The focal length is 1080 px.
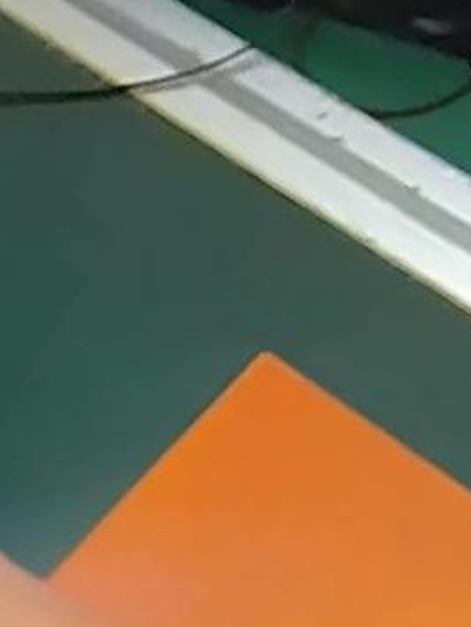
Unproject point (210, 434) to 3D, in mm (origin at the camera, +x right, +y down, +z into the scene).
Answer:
(-7, 32, 285)

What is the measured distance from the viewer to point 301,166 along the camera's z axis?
1.189 feet

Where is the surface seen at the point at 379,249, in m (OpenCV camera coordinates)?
(0.046, -0.020, 0.346)

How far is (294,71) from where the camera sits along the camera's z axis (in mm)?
390

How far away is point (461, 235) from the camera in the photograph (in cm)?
34.7

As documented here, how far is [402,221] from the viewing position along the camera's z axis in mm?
351

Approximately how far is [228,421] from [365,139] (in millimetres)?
131

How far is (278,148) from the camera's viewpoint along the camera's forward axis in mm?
368

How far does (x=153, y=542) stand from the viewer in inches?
10.63

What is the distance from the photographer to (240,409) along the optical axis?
0.945 feet

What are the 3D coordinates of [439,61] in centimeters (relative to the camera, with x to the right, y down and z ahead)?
(7.6, -9.3, 41.2)

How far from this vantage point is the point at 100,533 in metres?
0.270

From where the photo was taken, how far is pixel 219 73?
392 millimetres
